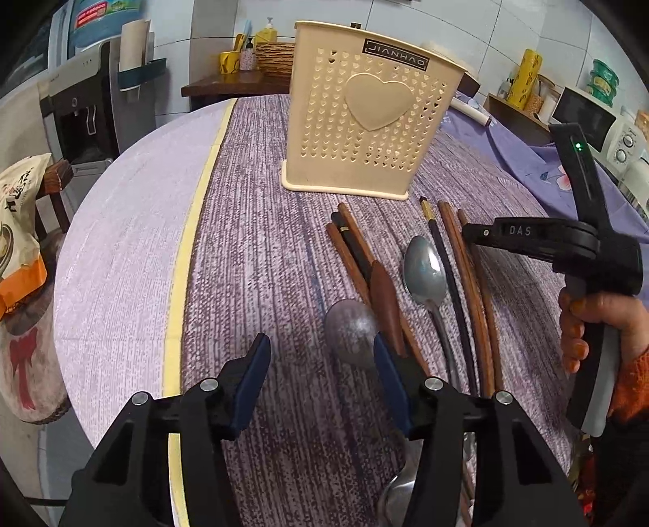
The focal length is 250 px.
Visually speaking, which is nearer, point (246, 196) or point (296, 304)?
point (296, 304)

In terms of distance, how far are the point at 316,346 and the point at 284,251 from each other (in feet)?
0.242

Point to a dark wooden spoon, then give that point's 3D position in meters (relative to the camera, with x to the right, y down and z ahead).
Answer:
[385, 296], at (0.037, 0.014, 0.148)

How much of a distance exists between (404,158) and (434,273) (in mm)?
117

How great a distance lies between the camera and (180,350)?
119 millimetres

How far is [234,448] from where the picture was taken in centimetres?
9.4

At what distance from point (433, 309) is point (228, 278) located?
14.2cm

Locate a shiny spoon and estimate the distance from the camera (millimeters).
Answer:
(423, 272), 163 millimeters

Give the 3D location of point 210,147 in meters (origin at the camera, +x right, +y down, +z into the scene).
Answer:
(-0.142, -0.156, 0.259)

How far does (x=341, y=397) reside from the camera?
121 mm

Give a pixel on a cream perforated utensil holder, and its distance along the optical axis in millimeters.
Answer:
(364,121), 173 millimeters

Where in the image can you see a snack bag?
[16,243]

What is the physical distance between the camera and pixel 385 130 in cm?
18.3

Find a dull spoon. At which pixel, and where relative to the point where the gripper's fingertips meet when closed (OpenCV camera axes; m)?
[349,328], offset (0.014, -0.005, 0.002)

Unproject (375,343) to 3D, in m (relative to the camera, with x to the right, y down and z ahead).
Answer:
(0.024, 0.032, 0.110)

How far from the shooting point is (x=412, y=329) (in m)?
0.154

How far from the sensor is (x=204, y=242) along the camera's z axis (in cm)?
16.9

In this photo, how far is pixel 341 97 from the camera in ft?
0.508

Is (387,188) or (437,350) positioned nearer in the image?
(437,350)

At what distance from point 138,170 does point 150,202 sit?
3.38 inches

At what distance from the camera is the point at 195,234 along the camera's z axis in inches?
6.74

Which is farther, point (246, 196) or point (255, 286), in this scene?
point (246, 196)
